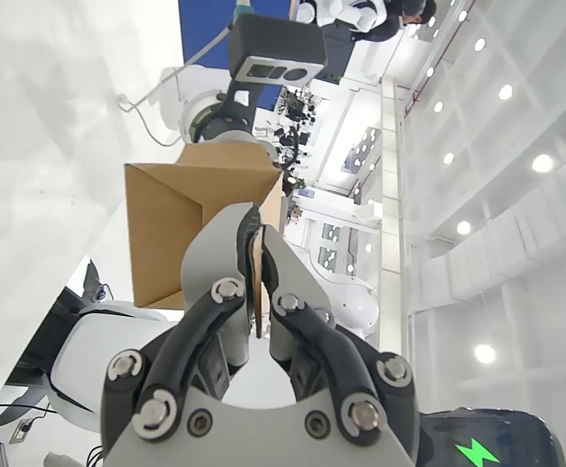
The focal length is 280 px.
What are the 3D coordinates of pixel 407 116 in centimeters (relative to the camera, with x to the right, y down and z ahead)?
(308.2, -290.6, 705.5)

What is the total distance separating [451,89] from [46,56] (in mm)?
7055

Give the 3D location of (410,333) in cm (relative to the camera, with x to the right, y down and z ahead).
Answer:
(230.3, 180.8, 519.2)

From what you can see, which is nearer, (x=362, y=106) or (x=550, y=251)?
(x=550, y=251)

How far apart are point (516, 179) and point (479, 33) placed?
3097 mm

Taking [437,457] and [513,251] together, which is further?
[513,251]

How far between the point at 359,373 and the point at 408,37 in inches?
335.47

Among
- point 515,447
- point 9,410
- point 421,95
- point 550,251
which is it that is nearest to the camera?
point 515,447

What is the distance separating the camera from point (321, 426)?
62 millimetres

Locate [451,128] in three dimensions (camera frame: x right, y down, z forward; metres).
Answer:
(3.283, -2.058, 5.572)

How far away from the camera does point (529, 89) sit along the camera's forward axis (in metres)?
4.053

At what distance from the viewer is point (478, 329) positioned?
4.071 m

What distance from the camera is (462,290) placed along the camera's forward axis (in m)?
4.413

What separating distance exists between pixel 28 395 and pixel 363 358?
117.8 cm

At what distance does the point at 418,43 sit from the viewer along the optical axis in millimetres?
6622

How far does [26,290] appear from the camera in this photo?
0.303 m

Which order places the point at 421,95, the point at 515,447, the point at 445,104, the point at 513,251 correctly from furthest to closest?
the point at 421,95, the point at 445,104, the point at 513,251, the point at 515,447

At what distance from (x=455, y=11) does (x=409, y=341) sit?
656.0 cm

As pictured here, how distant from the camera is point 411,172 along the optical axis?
251.31 inches

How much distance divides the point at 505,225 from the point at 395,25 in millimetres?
3390

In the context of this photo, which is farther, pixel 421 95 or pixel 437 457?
pixel 421 95

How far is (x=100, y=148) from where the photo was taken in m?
0.369

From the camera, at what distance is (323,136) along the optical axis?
7.347m
